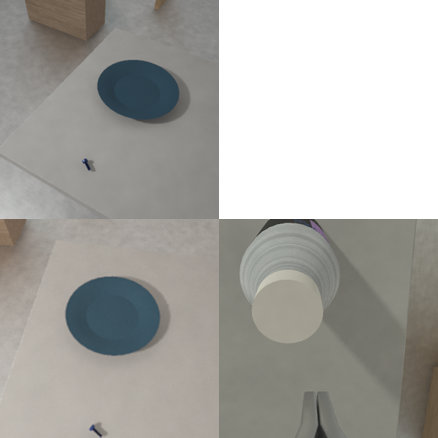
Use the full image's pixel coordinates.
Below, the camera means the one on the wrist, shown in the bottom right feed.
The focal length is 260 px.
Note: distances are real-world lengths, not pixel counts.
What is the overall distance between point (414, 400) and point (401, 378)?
3.955 feet

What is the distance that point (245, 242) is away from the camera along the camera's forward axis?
0.225 meters

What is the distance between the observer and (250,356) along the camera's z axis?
0.288m

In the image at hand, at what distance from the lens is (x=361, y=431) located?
1.207 ft

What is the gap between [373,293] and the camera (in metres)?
0.265

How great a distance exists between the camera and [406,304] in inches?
10.86

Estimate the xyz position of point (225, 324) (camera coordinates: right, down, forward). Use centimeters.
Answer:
(-10.8, -0.4, 26.5)

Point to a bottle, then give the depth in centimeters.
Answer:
[289,290], 10.3 centimeters

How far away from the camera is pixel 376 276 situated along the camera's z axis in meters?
0.256

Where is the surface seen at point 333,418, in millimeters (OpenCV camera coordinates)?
(2, 36, 108)

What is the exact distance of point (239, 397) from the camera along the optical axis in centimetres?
31.6

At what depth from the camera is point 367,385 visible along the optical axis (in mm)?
327
